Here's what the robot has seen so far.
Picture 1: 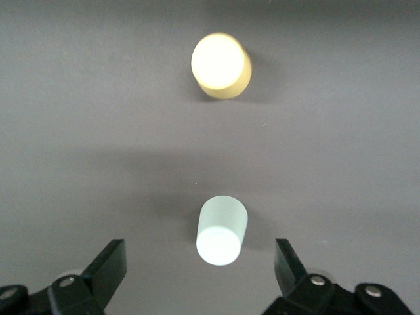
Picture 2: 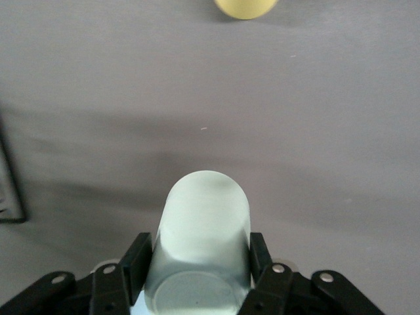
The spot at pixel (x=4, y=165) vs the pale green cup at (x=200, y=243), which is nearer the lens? the pale green cup at (x=200, y=243)
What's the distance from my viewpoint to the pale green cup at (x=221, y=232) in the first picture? 31.2 cm
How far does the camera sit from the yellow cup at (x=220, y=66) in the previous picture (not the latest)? 27.3 cm
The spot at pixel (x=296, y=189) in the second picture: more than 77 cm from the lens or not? no
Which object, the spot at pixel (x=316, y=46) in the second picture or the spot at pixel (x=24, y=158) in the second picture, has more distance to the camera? the spot at pixel (x=24, y=158) in the second picture
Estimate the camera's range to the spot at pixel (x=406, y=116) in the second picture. 29.8 cm
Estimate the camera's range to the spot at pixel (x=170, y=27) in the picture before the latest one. 35.3 cm
